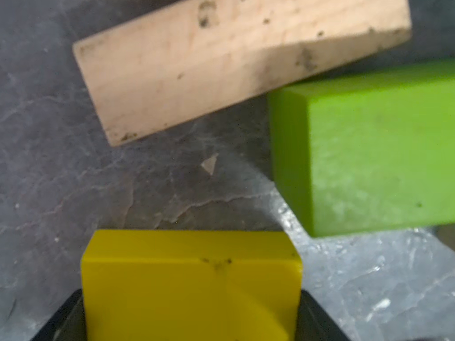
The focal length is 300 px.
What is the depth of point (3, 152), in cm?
8.5
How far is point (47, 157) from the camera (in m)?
0.086
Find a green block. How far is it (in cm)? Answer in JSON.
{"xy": [444, 141], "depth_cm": 5.8}
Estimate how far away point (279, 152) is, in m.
0.080
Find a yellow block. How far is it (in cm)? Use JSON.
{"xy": [200, 290], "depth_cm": 8.3}
